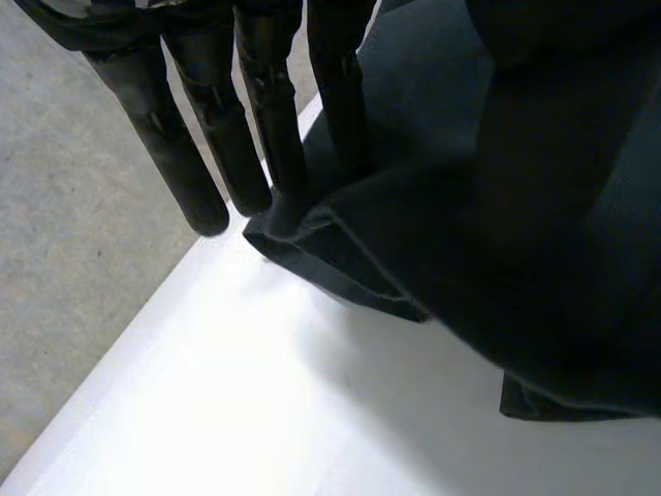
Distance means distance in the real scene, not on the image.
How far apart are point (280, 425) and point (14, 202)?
541 mm

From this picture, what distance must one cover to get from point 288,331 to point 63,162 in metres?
0.490

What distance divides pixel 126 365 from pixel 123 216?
242mm

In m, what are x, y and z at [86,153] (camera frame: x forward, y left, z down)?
(0.579, 0.353, -0.141)

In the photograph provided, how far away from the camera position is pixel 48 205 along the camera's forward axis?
563 mm

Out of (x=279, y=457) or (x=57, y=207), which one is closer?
(x=279, y=457)

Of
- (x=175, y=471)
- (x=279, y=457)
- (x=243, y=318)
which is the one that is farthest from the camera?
(x=243, y=318)

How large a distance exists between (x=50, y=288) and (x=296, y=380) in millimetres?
511

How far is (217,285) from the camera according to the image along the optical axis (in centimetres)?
43.1

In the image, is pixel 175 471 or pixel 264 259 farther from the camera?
pixel 264 259

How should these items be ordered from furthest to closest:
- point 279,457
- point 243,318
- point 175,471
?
1. point 243,318
2. point 175,471
3. point 279,457

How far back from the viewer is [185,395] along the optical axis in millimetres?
316

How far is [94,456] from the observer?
0.361 meters

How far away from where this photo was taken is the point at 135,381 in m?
0.417

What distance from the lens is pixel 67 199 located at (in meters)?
0.573

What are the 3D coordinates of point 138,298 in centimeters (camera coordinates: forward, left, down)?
(63.3, 30.2, 7.3)

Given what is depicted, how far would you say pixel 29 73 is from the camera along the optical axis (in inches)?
21.17

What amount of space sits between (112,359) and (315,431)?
469 millimetres

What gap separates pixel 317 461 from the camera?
0.188 metres

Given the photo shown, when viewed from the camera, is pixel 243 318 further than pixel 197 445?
Yes

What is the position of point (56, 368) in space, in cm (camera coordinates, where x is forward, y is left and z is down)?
(58.8, 40.3, 17.1)

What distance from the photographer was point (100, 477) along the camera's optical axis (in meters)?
0.325

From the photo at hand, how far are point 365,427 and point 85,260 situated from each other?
0.558 meters
